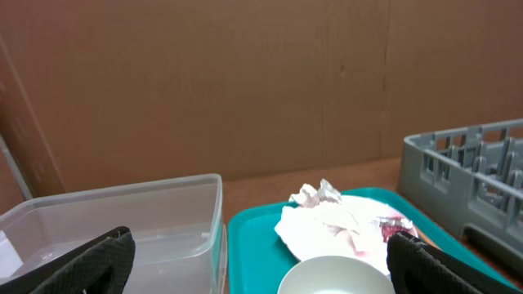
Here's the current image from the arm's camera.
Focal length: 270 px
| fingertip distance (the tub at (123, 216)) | 0.412 m. |
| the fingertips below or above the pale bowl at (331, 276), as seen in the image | Above. |
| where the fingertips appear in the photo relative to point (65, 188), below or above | Below. |
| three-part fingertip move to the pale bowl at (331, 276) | Right 0.079 m, down 0.194 m, forward 0.138 m. |
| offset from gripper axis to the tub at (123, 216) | Left 0.227 m, down 0.217 m. |
